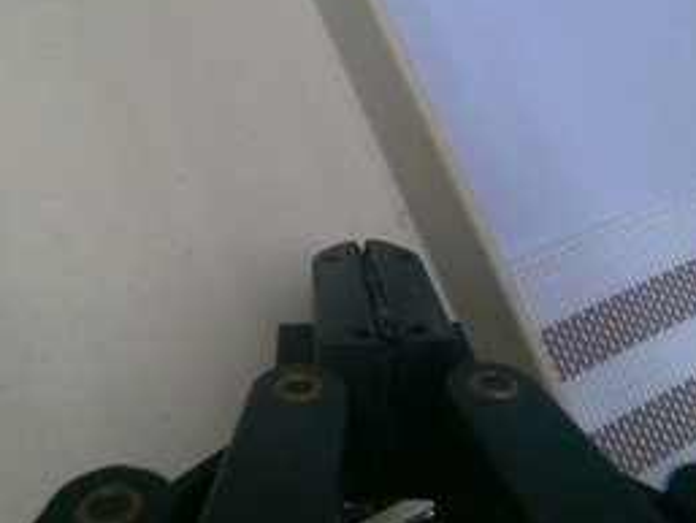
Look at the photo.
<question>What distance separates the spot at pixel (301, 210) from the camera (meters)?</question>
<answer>I'd estimate 0.121 m.</answer>
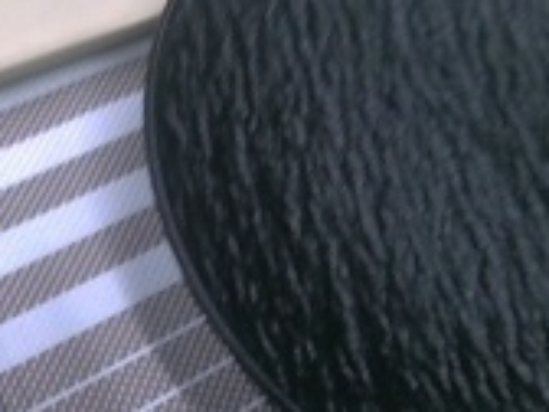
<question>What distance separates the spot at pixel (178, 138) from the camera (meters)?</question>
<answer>I'd estimate 0.183 m.</answer>
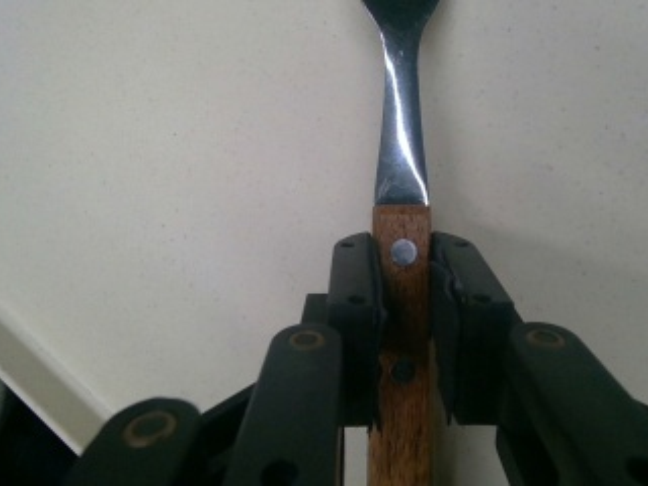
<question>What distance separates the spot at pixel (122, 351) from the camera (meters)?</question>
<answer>I'd estimate 0.163 m.</answer>
